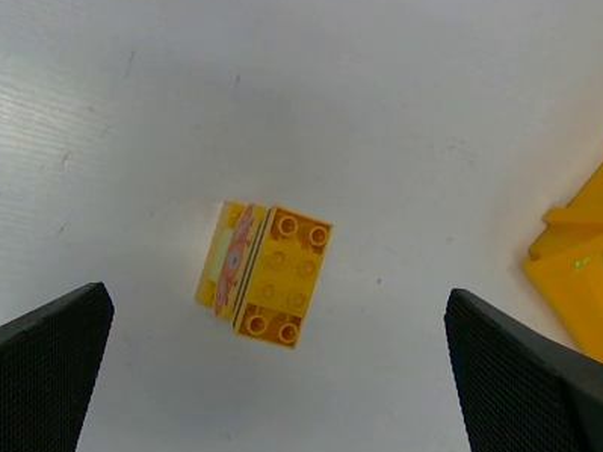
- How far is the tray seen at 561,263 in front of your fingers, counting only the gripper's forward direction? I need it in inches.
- approximately 6.4 inches
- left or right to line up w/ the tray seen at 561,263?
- right
